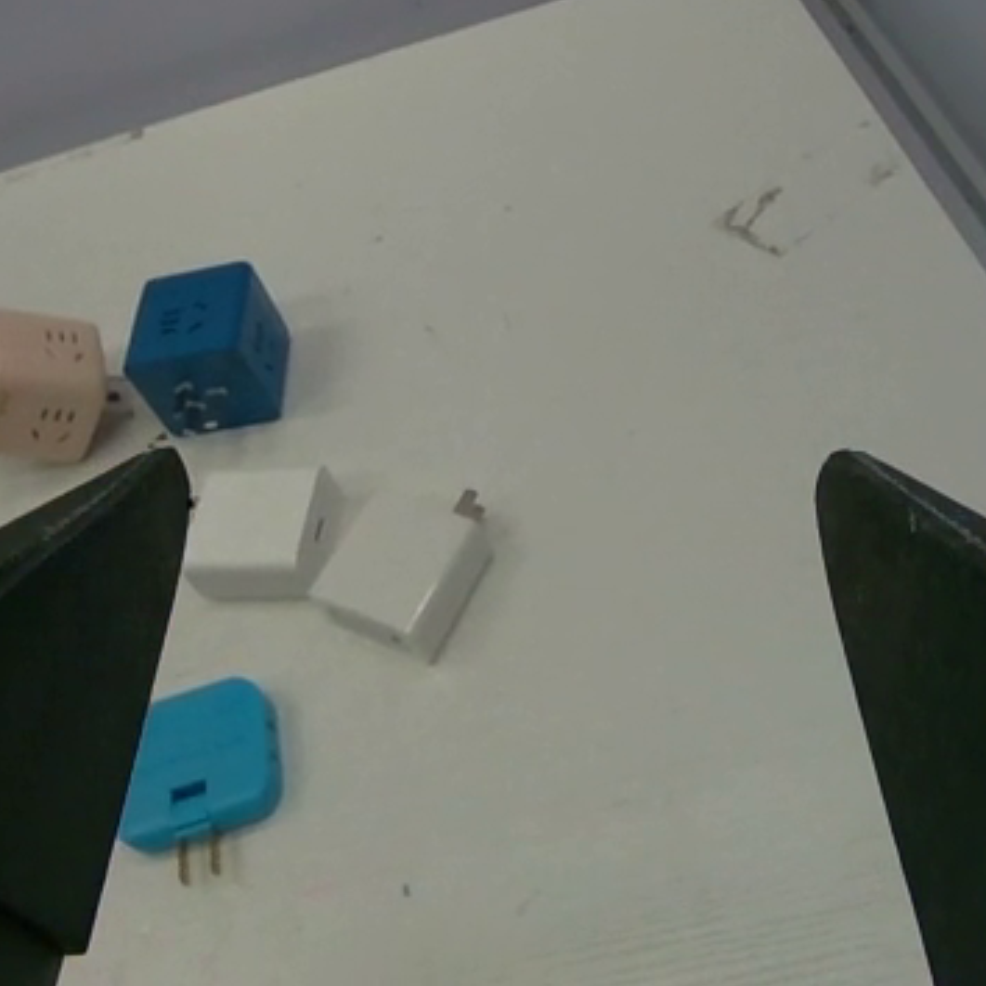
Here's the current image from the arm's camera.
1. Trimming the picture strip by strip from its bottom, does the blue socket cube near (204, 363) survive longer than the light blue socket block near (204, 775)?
Yes
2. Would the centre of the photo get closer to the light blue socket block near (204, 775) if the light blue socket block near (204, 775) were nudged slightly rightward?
Yes
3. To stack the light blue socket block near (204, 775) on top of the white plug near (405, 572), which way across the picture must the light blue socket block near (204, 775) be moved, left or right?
Right
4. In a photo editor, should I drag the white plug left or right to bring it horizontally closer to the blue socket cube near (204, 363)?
Left
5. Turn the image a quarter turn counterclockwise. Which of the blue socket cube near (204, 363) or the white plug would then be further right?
The white plug
